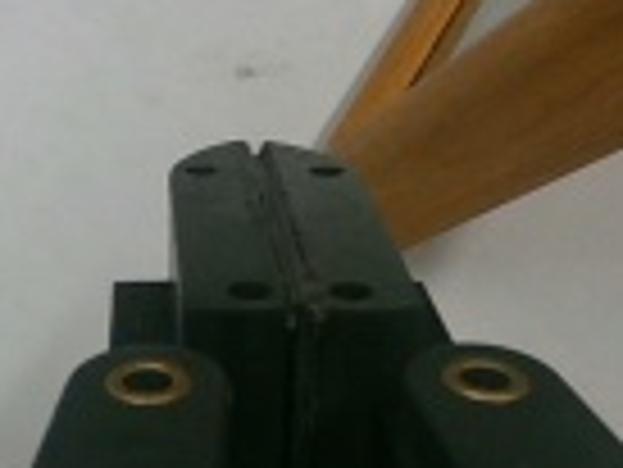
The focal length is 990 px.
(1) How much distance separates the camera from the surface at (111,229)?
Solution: It's 18.2 cm away.
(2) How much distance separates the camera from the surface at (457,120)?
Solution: It's 12.5 cm away.
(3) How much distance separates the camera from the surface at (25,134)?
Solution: It's 19.1 cm away.
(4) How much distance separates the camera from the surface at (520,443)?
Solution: It's 7.1 cm away.
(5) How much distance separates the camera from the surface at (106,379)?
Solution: It's 7.6 cm away.
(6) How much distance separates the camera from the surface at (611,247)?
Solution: It's 19.1 cm away.
